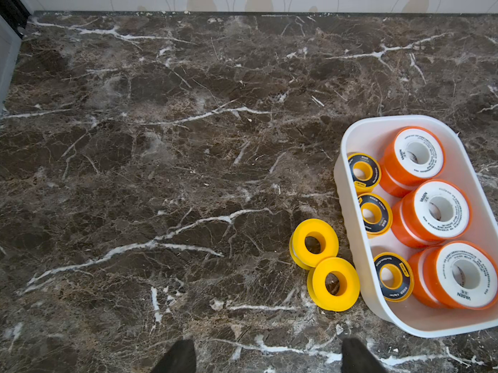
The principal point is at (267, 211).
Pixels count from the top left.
Operator: where is the plain yellow spool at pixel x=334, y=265 relative to the camera? answer as x, y, z in m, using x right, y down, z forward.
Robot: (0.082, 0.059, 0.290)
